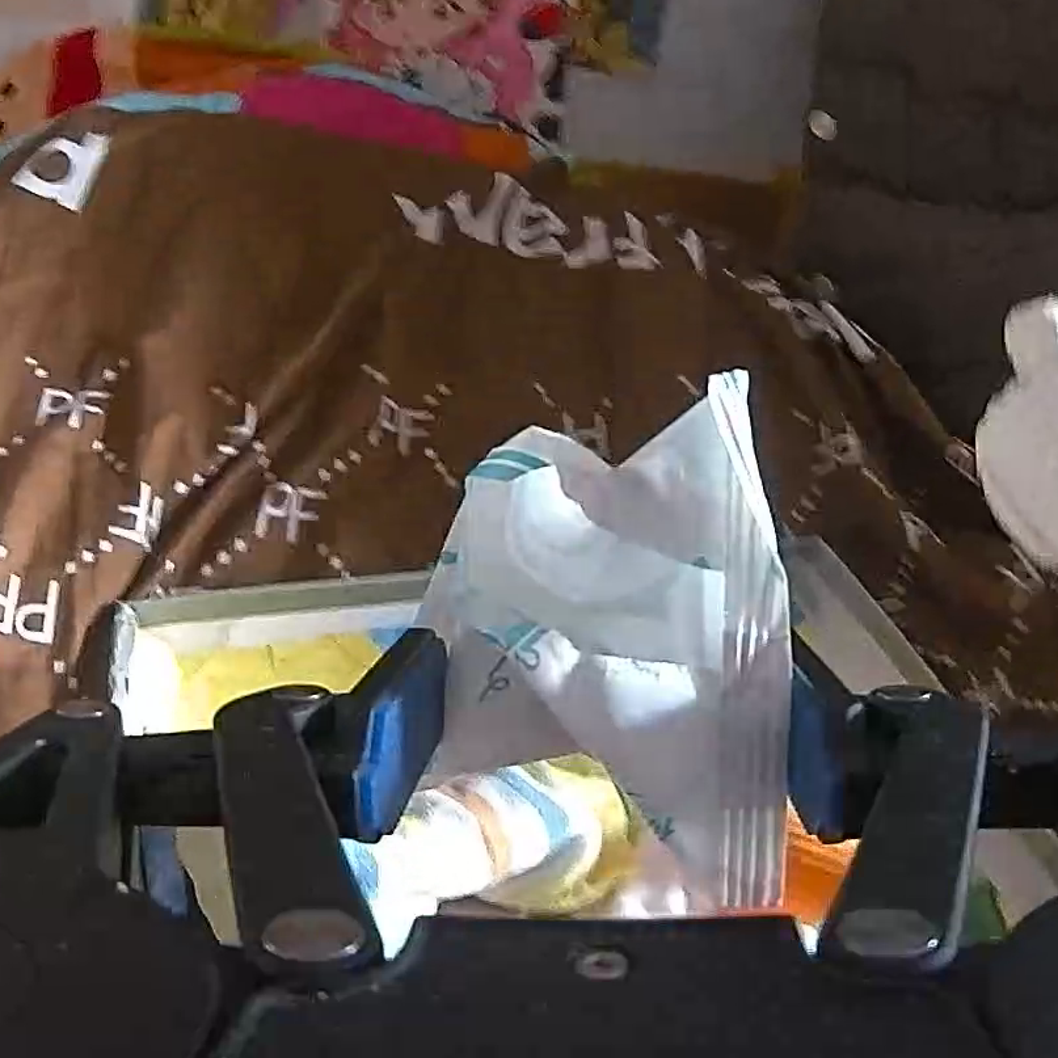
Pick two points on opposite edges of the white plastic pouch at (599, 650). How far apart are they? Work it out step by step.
Real size ≈ 4.9 cm
Edges: (450, 662), (789, 637)
Apparent size = √((789 - 450)² + (662 - 637)²) = 340 px
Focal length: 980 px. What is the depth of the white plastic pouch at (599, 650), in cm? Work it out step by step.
Distance from the camera = focal length × real size / apparent size = 980 × 4.9 / 340 = 14.1 cm
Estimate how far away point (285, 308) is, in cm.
49.1
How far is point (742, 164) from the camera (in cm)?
108.4
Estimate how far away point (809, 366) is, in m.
0.615
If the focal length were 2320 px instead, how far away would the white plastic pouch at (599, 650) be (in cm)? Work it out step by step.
Distance from the camera = focal length × real size / apparent size = 2320 × 4.9 / 340 = 33.4 cm
